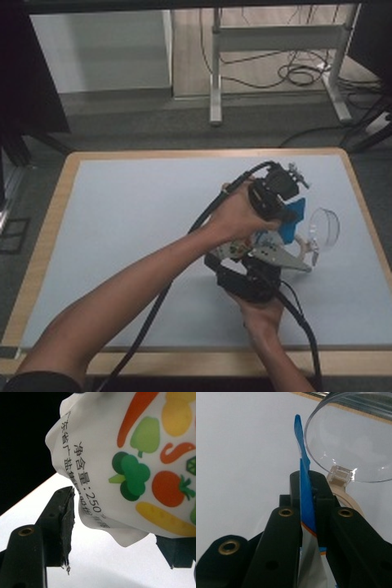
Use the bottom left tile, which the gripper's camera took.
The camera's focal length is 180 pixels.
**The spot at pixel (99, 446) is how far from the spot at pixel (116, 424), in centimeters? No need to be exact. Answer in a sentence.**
A straight line from the spot at pixel (116, 424) to the spot at pixel (99, 446) would be 1 centimeter long.

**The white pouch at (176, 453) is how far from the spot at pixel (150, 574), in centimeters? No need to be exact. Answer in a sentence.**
A straight line from the spot at pixel (150, 574) to the white pouch at (176, 453) would be 15 centimeters long.

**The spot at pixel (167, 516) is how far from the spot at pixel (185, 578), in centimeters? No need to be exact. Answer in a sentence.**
A straight line from the spot at pixel (185, 578) to the spot at pixel (167, 516) would be 13 centimeters long.

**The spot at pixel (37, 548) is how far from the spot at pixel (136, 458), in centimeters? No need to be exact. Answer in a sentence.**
A straight line from the spot at pixel (136, 458) to the spot at pixel (37, 548) would be 5 centimeters long.

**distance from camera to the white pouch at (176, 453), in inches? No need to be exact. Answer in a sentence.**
Measured from the camera, the white pouch at (176, 453) is 2 inches away.

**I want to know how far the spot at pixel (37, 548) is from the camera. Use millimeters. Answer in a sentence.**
From where the picture was taken, the spot at pixel (37, 548) is about 62 millimeters away.

